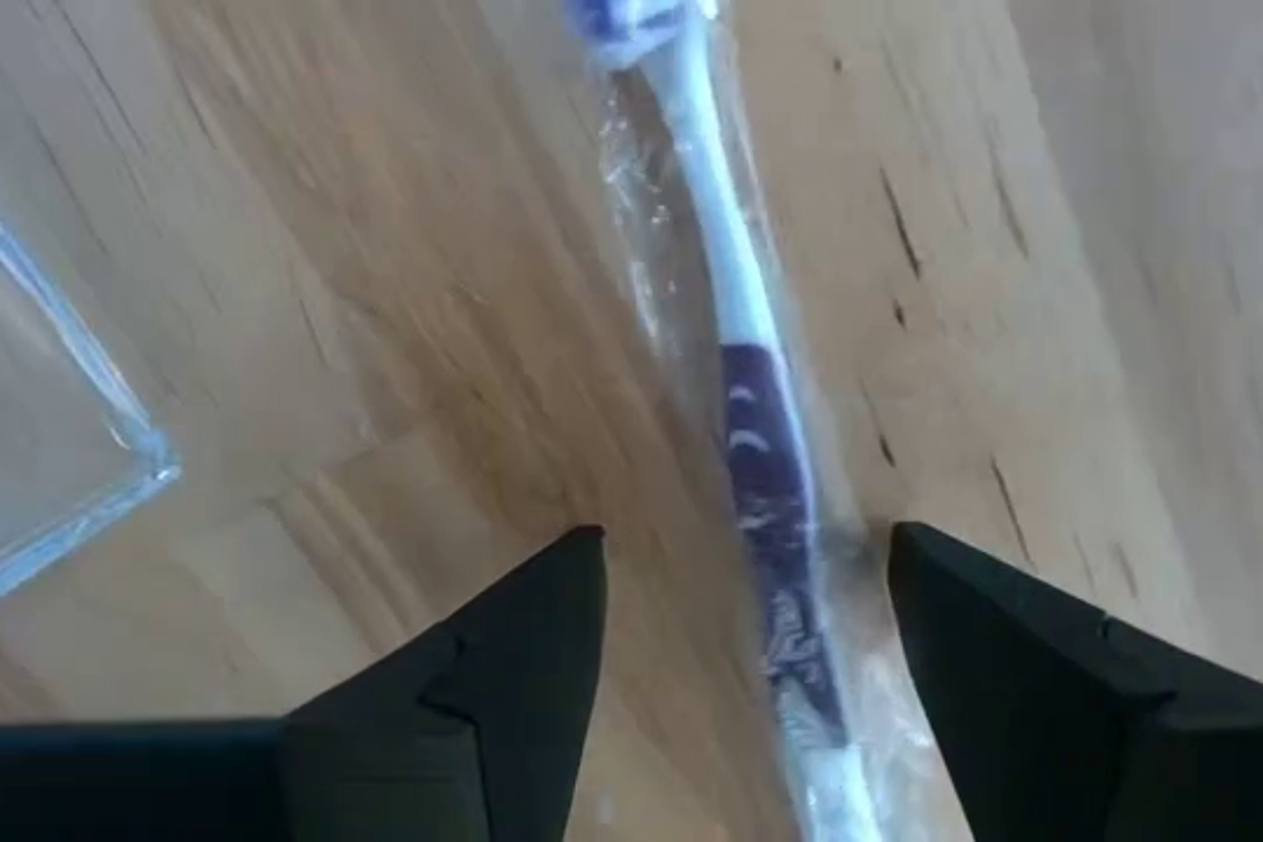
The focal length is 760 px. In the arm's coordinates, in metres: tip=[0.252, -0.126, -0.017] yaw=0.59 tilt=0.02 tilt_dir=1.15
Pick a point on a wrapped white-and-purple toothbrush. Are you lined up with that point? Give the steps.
Wrapped white-and-purple toothbrush: at (744, 422)
Spot straight below the gripper: (761, 548)
Gap right in the picture ~ -0.003 m
Gap up in the picture ~ 0.020 m
Picture right, in the arm's axes = (cos(yaw), sin(yaw)) = (cos(0.59), sin(0.59)) = (0.831, 0.556)
Picture up, in the arm's axes = (-sin(yaw), cos(yaw)) = (-0.556, 0.831)
Move = gap right * picture right + gap up * picture up = -0.003 * (0.831, 0.556) + 0.020 * (-0.556, 0.831) = (-0.014, 0.015) m
New position = tip + move = (0.252, -0.126) + (-0.014, 0.015) = (0.238, -0.111) m
Length of the move = sqrt((-0.014)**2 + 0.015**2) = 0.021 m
Lined up (within 0.02 m)? 0.021 >= 0.02, so no
